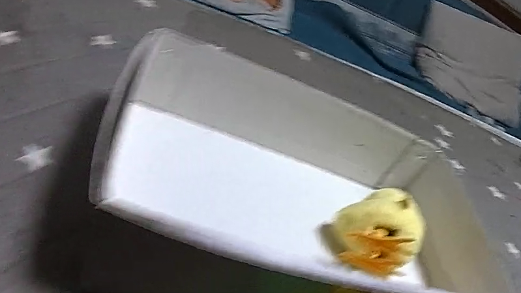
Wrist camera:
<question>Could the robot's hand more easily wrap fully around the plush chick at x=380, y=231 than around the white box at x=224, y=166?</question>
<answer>yes</answer>
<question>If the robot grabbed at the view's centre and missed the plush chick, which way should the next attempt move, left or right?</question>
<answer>right</answer>
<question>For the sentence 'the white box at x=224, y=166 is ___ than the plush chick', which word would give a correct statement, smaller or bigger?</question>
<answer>bigger</answer>
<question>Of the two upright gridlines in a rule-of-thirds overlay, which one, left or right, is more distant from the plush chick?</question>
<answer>left</answer>
